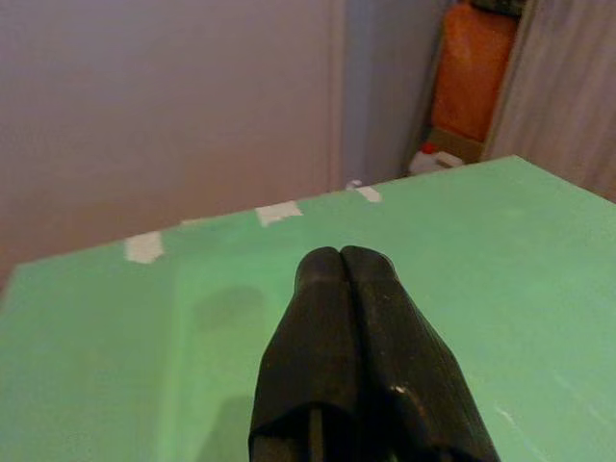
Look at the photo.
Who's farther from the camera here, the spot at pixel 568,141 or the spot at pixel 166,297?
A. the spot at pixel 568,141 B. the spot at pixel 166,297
A
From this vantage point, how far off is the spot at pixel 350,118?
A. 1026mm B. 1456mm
A
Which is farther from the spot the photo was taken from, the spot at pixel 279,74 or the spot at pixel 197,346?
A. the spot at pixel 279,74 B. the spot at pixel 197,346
A
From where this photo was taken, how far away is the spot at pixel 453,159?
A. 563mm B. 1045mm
B
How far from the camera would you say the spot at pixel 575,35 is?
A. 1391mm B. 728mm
B
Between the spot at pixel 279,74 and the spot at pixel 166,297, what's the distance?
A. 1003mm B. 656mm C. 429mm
B
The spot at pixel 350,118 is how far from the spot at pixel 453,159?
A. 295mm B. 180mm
A
